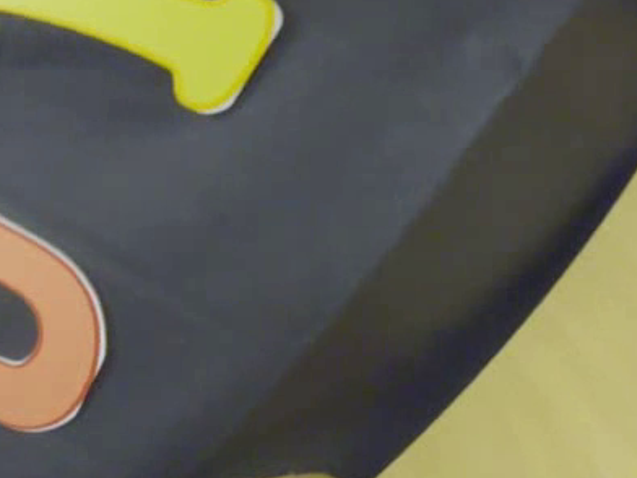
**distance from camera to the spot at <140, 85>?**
16.1 inches.

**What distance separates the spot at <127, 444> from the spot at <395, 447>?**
13.2 inches.

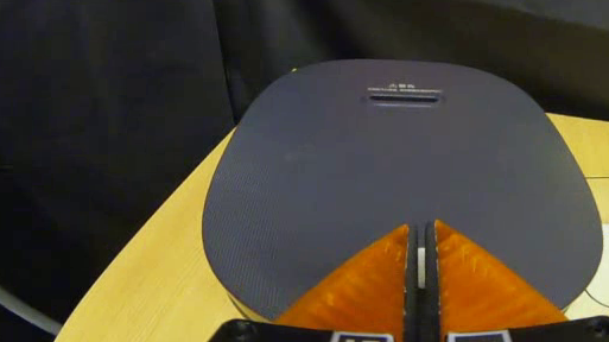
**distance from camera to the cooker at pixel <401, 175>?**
7.3 inches.

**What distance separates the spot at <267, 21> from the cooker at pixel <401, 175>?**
22.4 inches.

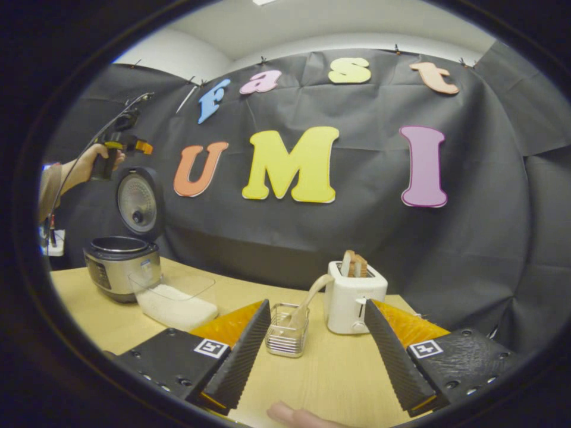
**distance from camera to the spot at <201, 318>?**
13.8 inches.

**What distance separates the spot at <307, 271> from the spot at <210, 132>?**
34.1 inches.

